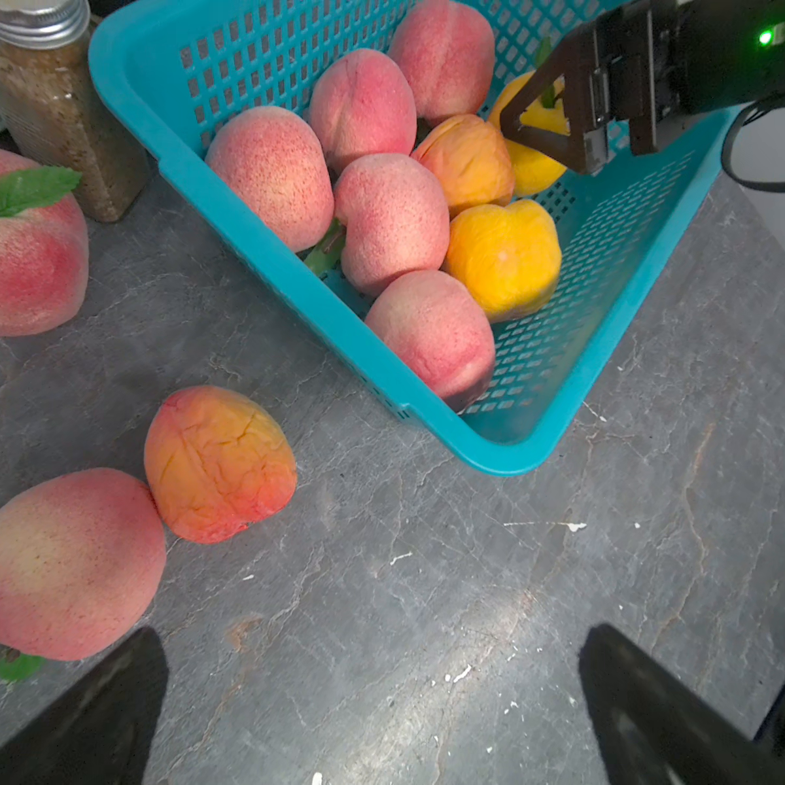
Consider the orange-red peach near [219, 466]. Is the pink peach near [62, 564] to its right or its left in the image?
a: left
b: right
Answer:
a: left
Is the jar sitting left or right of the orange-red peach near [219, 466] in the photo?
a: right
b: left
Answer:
b: left
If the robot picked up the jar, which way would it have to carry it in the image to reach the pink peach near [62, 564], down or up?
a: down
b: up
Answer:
a: down
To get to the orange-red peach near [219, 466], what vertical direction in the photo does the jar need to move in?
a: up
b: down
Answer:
b: down
